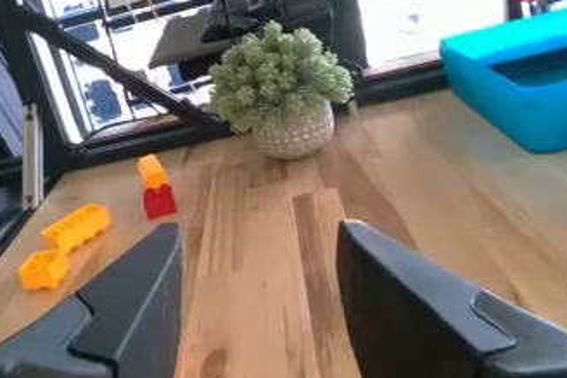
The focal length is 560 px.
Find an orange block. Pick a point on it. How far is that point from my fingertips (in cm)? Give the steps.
Where the fingertips would meet: pixel (265, 245), depth: about 10.9 cm
Orange block: pixel (66, 235), depth: about 54.7 cm
Ahead = object depth - fingertip depth = 54.7 - 10.9 = 43.8 cm
Right of the fingertips: about -15.1 cm
Down from the fingertips: about 6.5 cm
Distance = sqrt(ahead^2 + right^2 + down^2) = sqrt(43.8^2 + (-15.1)^2 + 6.5^2) = 46.8 cm
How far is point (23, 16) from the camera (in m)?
0.714
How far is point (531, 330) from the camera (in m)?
0.064
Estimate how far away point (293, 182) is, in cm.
58.0
